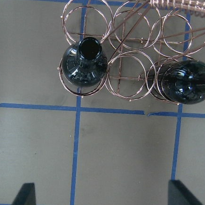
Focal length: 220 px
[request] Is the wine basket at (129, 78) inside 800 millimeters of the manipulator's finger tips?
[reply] Yes
